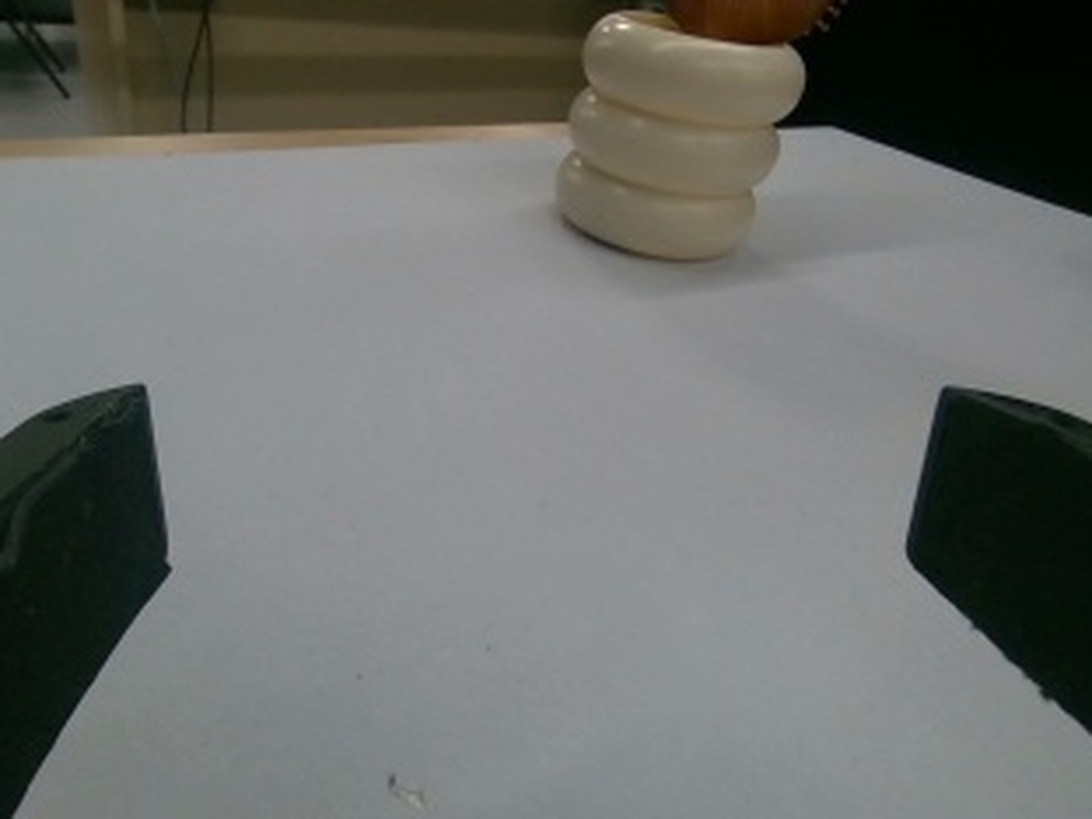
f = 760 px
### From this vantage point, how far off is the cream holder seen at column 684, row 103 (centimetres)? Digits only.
33.5

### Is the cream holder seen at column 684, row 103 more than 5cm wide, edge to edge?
Yes.

